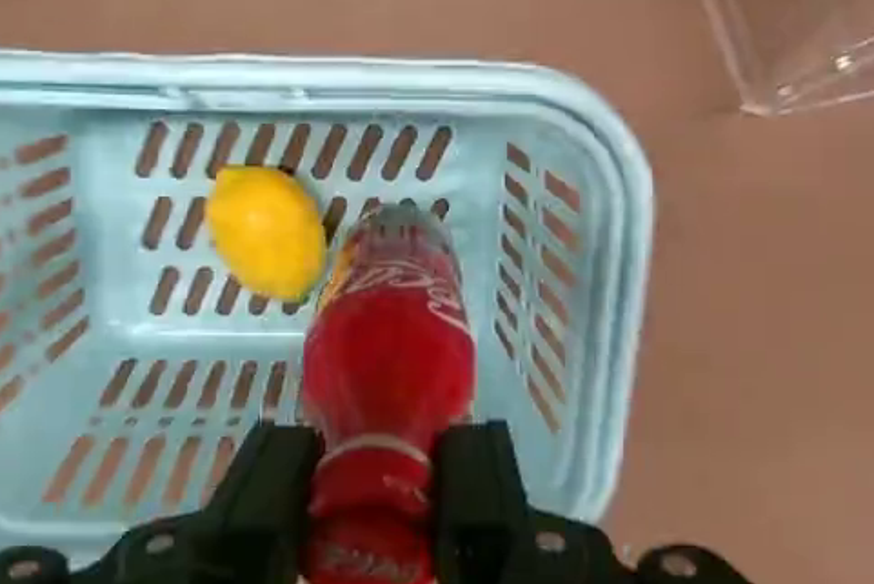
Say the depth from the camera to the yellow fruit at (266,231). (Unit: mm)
396 millimeters
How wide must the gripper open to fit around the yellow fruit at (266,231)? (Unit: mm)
65 millimeters
